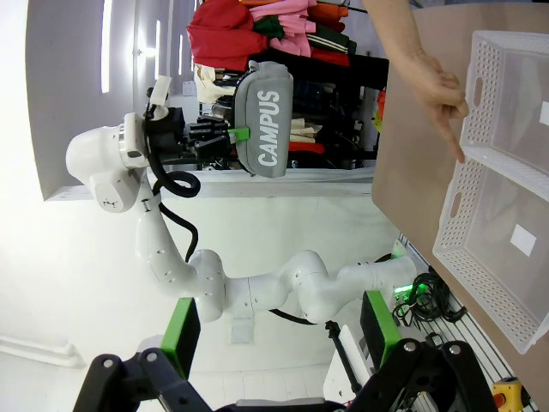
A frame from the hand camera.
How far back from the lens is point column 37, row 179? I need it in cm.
About 161.0 cm

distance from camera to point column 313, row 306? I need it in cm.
About 82.2 cm

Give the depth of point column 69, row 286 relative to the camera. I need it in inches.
About 77.8 in

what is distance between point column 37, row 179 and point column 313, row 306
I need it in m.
About 1.904 m

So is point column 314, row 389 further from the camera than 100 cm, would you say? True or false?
True

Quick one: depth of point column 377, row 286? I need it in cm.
About 89.8 cm

